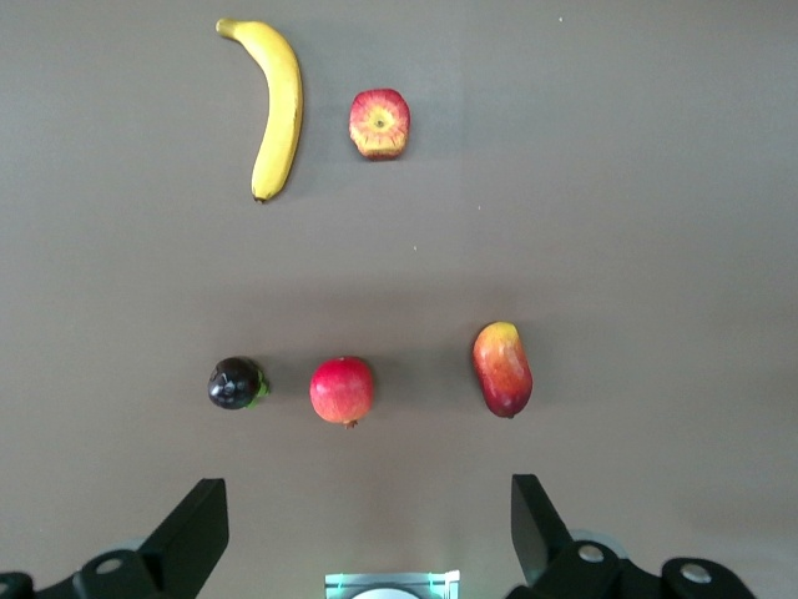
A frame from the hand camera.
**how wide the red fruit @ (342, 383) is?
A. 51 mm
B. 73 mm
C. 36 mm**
B. 73 mm

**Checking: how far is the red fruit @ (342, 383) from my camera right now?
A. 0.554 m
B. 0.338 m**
A. 0.554 m

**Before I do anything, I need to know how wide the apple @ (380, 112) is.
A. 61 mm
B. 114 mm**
A. 61 mm

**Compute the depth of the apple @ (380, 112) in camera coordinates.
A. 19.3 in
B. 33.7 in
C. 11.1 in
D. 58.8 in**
A. 19.3 in

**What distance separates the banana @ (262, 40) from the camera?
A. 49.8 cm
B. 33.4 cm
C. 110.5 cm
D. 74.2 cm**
A. 49.8 cm

